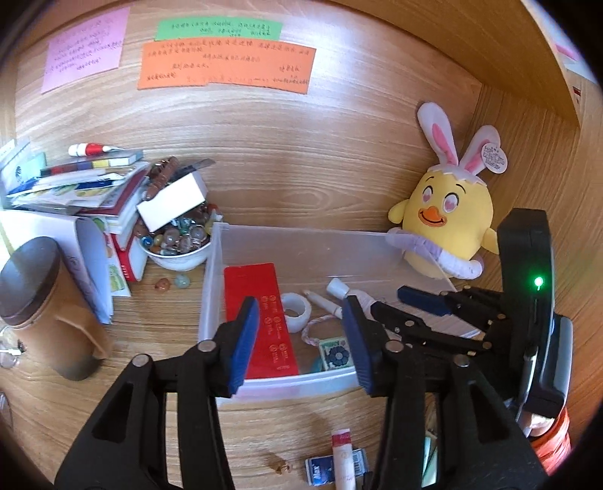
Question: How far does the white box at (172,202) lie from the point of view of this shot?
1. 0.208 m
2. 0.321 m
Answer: 1

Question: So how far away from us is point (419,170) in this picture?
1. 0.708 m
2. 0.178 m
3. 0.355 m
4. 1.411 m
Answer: 3

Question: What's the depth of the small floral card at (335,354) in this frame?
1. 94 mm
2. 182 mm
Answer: 2

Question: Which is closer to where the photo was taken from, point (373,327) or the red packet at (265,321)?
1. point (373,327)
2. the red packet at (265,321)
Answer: 1

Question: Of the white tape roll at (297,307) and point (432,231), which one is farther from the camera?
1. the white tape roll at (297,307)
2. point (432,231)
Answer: 2

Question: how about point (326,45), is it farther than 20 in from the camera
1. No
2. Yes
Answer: 1

